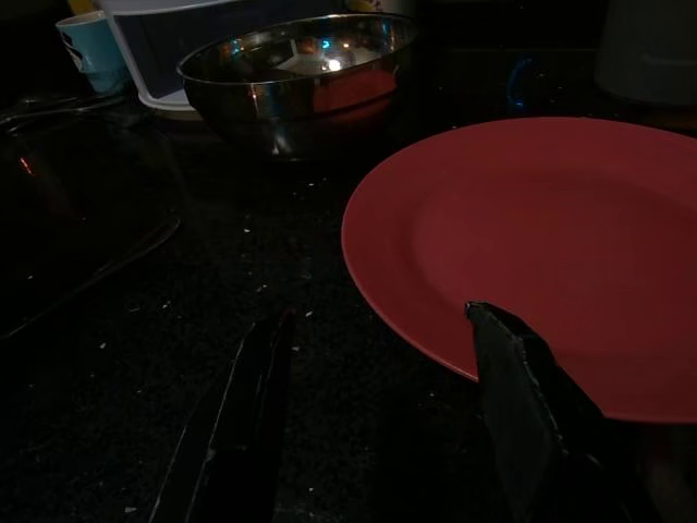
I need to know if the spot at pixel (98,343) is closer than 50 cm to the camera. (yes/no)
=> Yes.
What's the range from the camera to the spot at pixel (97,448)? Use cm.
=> Roughly 16.2 cm.
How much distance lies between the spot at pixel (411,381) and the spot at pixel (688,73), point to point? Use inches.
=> 12.7 in or so.
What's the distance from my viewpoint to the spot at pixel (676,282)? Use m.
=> The camera is 0.184 m from the spot at pixel (676,282).
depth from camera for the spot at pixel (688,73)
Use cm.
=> Somewhere near 31.5 cm.
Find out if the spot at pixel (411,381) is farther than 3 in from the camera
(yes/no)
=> Yes.
